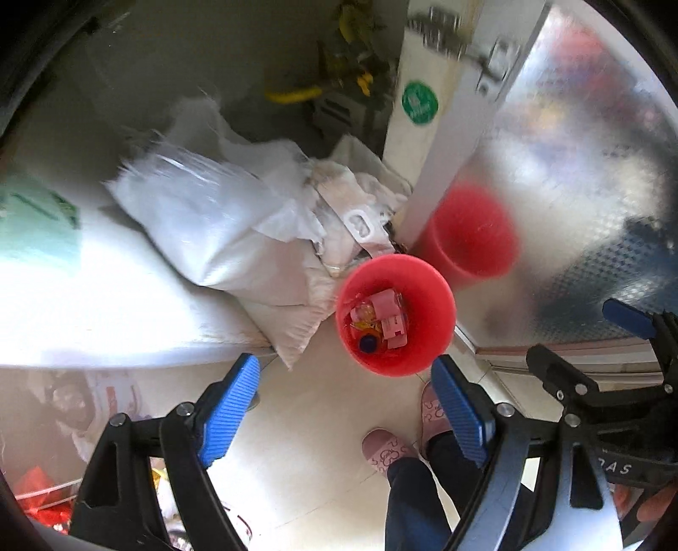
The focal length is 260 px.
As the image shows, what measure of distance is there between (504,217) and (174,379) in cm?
89.4

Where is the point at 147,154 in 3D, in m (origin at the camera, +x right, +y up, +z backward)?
(-0.176, 0.118, -0.164)

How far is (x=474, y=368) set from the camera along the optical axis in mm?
626

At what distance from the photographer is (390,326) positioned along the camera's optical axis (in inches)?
24.59

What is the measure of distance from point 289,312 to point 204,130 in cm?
38.1

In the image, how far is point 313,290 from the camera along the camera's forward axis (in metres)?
0.531

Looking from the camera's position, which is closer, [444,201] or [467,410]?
[467,410]

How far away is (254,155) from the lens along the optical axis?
23.6 centimetres

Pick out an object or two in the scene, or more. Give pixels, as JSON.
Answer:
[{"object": "white counter", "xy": [106, 305]}]

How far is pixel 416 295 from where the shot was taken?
0.572 m

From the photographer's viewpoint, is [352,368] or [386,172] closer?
[386,172]

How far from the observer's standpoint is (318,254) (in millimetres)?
528

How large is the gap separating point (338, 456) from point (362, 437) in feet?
0.292

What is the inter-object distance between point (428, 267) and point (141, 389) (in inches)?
37.20

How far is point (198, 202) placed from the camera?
21.0cm

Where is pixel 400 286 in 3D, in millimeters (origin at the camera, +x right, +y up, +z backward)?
(138, -5, -597)

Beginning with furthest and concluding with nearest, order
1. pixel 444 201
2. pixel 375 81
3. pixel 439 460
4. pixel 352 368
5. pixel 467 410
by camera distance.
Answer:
pixel 352 368 > pixel 439 460 > pixel 444 201 > pixel 375 81 > pixel 467 410

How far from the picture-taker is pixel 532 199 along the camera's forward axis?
7.72 inches
